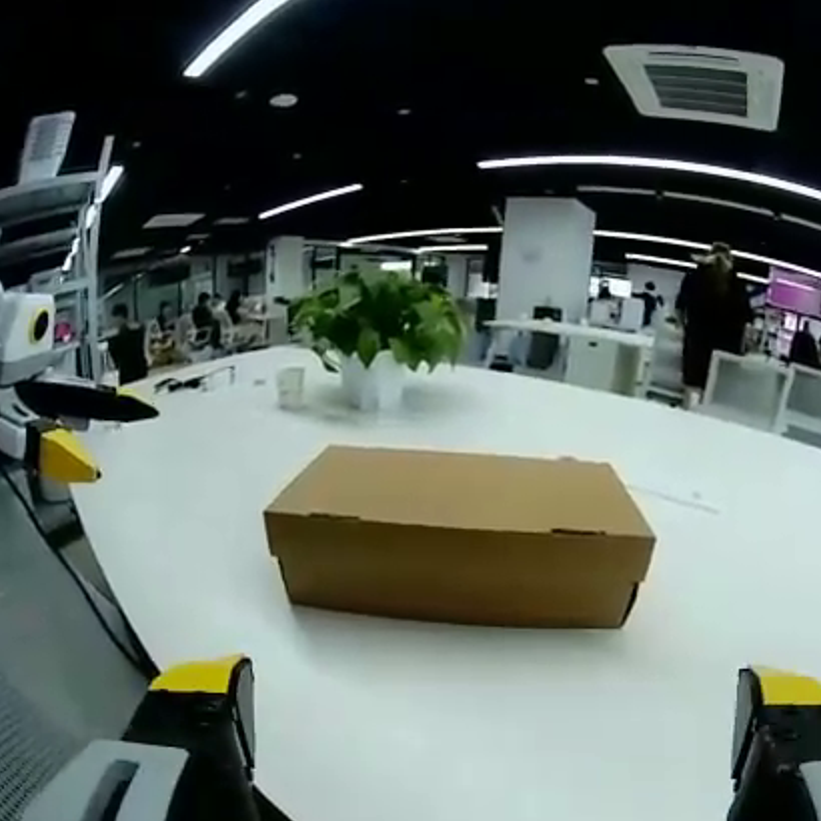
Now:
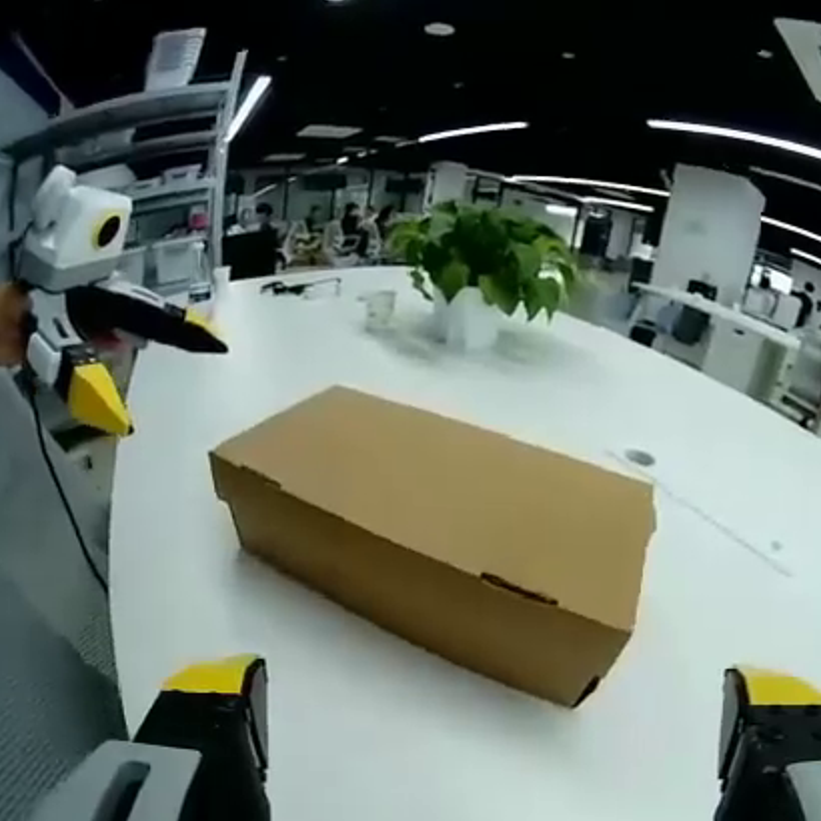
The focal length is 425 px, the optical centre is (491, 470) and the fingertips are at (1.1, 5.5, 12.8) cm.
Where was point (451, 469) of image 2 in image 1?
[476, 480]
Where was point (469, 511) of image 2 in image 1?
[510, 501]
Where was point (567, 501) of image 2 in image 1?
[565, 482]
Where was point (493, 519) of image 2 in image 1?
[529, 502]
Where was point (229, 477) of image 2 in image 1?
[282, 533]
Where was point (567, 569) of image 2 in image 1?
[591, 517]
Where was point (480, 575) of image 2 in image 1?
[550, 531]
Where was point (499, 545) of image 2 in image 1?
[543, 516]
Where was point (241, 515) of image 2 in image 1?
[289, 567]
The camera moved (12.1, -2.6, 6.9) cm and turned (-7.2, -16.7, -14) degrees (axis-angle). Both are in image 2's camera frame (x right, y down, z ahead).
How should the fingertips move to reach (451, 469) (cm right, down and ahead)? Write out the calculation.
Same point in image 1: (476, 480)
Lens distortion: small
With the camera's turn undone = (476, 480) rotated by (7.2, 16.7, 14) degrees = (606, 438)
Shift in x = 606 - 451 = 155 px
Pixels from centre = 606 - 491 = 115 px
Depth = (focal length * move right - pixels from centre * move ahead) / shift = (425 * 12.1 - 115 * 6.9) / 155 = (5142.5 - 793.5) / 155 = 4349 / 155 = 28.1 cm
Right of the camera = (x - centre x) * depth / focal length = (451 - 491) * 28.1 / 425 = -2.6 cm
Down from the camera = (y - centre y) * depth / focal length = (469 - 470) * 28.1 / 425 = -0.1 cm
From the fingertips = (right, down, depth) - fingertips = (-2.6, -0.1, 28.1) - (1.1, 5.5, 12.8) = (-3.7, -5.6, 15.3) cm
Is that point where the fingertips would close? no
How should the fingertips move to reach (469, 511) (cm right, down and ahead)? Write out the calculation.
Same point in image 1: (510, 501)
Lens distortion: small
With the camera's turn undone = (510, 501) rotated by (7.2, 16.7, 14) degrees = (636, 468)
Shift in x = 636 - 469 = 167 px
Pixels from centre = 636 - 491 = 145 px
Depth = (focal length * move right - pixels from centre * move ahead) / shift = (425 * 12.1 - 145 * 6.9) / 167 = (5142.5 - 1000.5) / 167 = 4142 / 167 = 24.8 cm
Right of the camera = (x - centre x) * depth / focal length = (469 - 491) * 24.8 / 425 = -1.3 cm
Down from the camera = (y - centre y) * depth / focal length = (511 - 470) * 24.8 / 425 = 2.4 cm
From the fingertips = (right, down, depth) - fingertips = (-1.3, 2.4, 24.8) - (1.1, 5.5, 12.8) = (-2.4, -3.1, 12.0) cm
Is that point where the fingertips would close? no
